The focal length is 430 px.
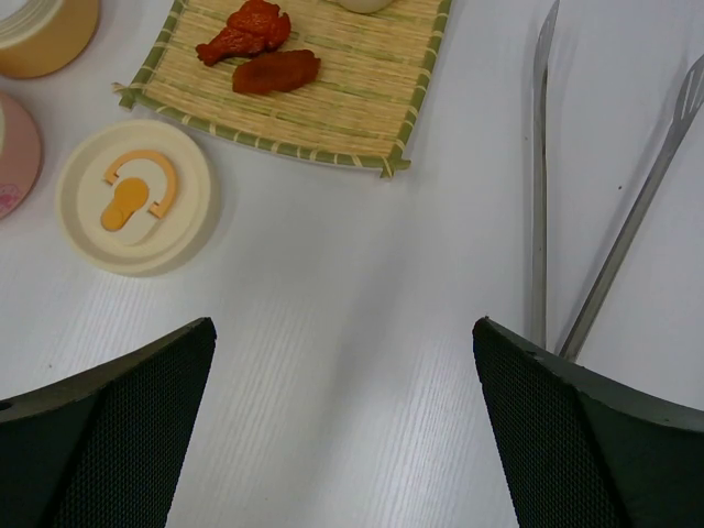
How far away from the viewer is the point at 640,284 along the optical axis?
11.85 inches

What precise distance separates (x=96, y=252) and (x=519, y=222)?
0.303 m

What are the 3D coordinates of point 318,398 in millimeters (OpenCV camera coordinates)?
(-23, 90, 296)

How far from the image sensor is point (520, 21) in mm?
335

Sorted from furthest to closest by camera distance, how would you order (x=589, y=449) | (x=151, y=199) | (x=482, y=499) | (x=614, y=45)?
(x=614, y=45) → (x=151, y=199) → (x=482, y=499) → (x=589, y=449)

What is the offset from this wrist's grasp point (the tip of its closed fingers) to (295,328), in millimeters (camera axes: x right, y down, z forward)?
(-36, 23, 155)

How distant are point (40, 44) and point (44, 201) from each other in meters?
0.113

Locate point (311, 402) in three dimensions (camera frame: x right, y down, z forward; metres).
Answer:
(-0.027, 0.092, 0.296)

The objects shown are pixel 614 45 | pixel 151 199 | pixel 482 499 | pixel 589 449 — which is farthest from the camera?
pixel 614 45

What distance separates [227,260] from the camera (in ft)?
1.028

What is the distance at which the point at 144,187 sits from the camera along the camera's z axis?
30.5cm

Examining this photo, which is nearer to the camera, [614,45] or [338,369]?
[338,369]

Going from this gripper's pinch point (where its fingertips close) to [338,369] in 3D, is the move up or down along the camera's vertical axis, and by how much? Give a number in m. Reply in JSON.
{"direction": "down", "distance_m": 0.050}

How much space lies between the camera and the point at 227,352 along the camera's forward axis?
30.3cm

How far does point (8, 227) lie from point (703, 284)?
510 mm

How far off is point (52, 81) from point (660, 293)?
487mm

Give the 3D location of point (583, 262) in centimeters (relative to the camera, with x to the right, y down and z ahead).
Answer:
(16.5, -0.4, 30.5)

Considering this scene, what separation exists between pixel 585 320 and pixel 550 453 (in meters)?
0.236

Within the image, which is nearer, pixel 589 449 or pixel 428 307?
pixel 589 449

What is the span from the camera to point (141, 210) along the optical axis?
304mm

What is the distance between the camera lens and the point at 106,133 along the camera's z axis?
0.314 metres

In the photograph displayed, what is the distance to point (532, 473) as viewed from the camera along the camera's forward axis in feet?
0.337

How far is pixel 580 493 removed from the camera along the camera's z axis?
0.082 metres

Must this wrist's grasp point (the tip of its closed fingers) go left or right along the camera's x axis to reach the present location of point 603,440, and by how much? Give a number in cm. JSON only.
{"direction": "right", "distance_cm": 4.8}

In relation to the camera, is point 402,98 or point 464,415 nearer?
point 464,415

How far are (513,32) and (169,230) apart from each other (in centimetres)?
30.1

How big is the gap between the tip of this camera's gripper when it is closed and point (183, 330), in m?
0.051
